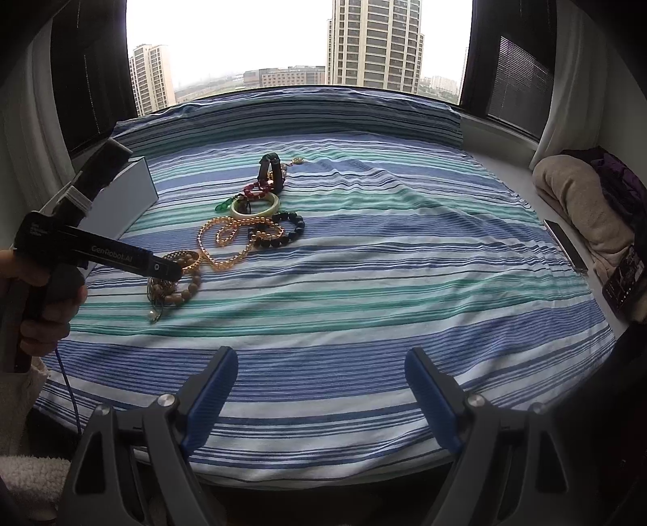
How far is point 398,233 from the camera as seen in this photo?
34.3cm

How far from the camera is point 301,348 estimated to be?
0.755 ft

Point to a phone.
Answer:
(564, 245)

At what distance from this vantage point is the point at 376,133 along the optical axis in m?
0.643

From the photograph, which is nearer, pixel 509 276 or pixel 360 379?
pixel 360 379

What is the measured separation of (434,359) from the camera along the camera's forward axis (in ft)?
0.714

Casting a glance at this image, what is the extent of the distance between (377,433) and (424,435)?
4.1cm

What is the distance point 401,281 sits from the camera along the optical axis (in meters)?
0.284

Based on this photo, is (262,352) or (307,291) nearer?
(262,352)

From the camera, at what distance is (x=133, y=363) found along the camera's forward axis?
20.3cm

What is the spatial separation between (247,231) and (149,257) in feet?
0.613

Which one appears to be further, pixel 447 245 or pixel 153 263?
pixel 447 245

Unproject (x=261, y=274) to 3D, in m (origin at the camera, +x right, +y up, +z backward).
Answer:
(-0.069, 0.006, -0.287)

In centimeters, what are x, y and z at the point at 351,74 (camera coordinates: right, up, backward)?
(11.0, 71.2, -64.0)

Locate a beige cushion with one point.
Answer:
(582, 206)

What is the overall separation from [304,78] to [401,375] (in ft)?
2.956

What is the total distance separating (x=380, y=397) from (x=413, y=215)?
11.33 inches

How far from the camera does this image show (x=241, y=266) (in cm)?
29.6

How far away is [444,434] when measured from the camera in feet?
0.219
